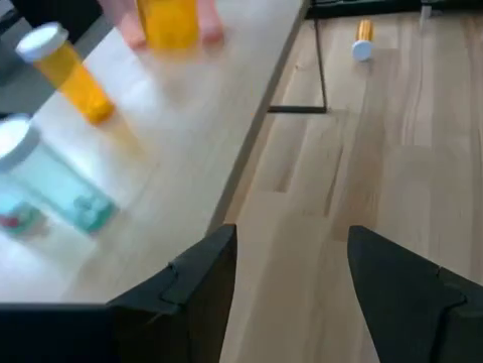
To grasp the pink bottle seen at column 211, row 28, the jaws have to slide left.
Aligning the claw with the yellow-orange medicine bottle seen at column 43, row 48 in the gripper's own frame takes 14 centimetres left and 7 centimetres up.
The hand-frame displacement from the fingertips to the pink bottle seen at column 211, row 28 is 6 centimetres left, 8 centimetres up and 19 centimetres forward.
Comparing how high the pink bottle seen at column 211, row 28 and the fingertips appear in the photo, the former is higher.
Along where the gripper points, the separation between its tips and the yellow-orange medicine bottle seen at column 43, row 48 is 11 centimetres.
